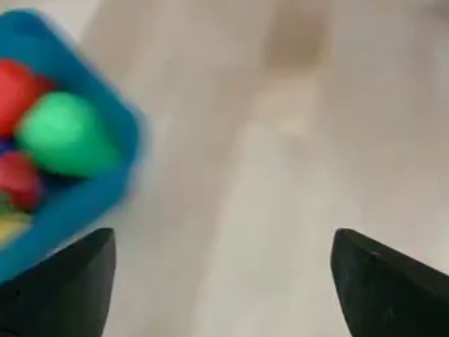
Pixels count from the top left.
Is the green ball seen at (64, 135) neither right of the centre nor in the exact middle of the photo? yes
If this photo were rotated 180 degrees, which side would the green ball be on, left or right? right
